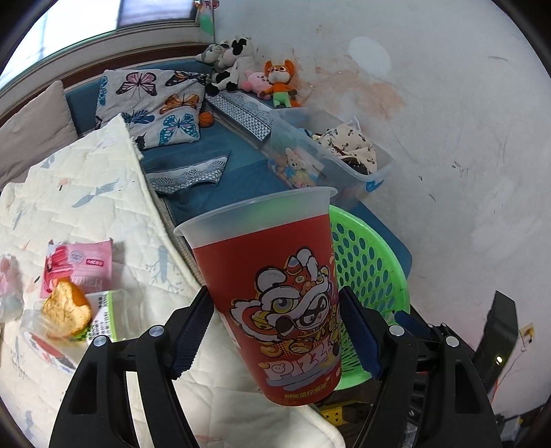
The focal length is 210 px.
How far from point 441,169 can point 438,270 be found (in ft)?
1.422

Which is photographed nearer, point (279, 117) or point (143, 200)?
point (143, 200)

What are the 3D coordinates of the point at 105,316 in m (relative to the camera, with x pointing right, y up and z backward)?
(-0.145, -0.070, -0.129)

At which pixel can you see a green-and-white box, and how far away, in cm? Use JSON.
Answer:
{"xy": [103, 316], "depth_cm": 12.8}

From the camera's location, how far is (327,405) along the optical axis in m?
0.362

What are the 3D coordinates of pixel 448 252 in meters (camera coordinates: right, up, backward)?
(0.708, -0.074, -0.647)

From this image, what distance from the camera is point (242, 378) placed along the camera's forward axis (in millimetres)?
169

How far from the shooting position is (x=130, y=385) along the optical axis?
130mm

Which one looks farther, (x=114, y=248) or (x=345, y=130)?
(x=345, y=130)

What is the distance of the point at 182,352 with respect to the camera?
0.067 m

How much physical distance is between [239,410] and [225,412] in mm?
14

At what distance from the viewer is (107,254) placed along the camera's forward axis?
0.178 meters

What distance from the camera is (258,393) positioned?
163mm

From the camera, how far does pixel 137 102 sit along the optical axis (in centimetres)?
70.0

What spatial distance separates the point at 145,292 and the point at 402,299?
33.4 cm

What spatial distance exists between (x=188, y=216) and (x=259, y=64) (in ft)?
2.969

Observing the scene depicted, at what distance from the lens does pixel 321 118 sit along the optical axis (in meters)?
0.826

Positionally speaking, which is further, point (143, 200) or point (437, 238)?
point (437, 238)
